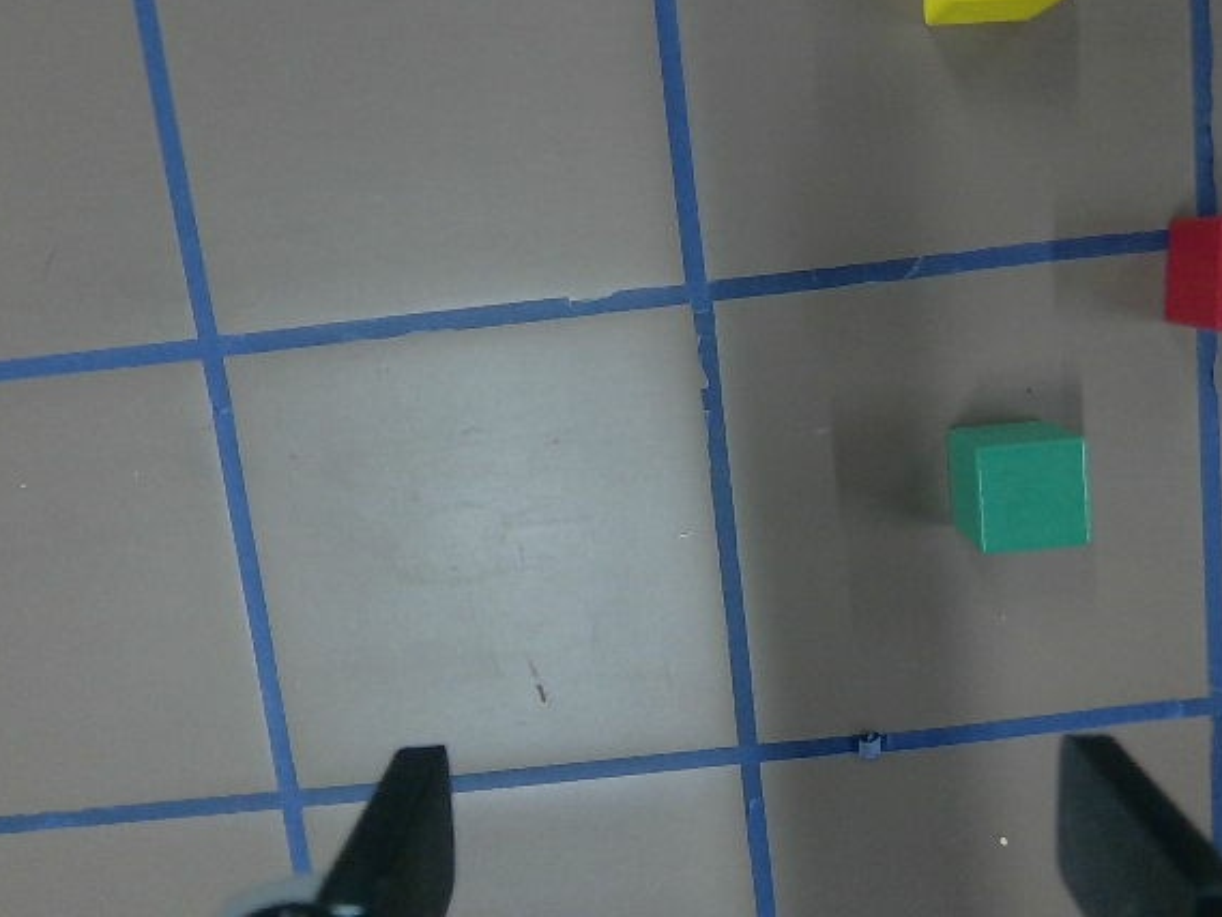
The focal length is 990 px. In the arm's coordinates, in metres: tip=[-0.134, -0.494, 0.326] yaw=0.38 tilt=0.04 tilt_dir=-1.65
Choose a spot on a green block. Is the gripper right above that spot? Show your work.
Green block: pixel (1019, 475)
Going straight down, the gripper lands at: (707, 426)
Gap right in the image ≈ 0.137 m
Gap up in the image ≈ -0.015 m
Image right, in the arm's axes = (cos(yaw), sin(yaw)) = (cos(0.38), sin(0.38)) = (0.929, 0.371)
Image up, in the arm's axes = (-sin(yaw), cos(yaw)) = (-0.371, 0.929)
Move = gap right × image right + gap up × image up = 0.137 × (0.929, 0.371) + (-0.015) × (-0.371, 0.929) = (0.133, 0.037) m
Goal = tip + move = (-0.134, -0.494) + (0.133, 0.037) = (-0.001, -0.457) m
Length of the move = √(0.133² + 0.037²) = 0.138 m
Lined up (within 0.02 m)? 0.138 ≥ 0.02, so no
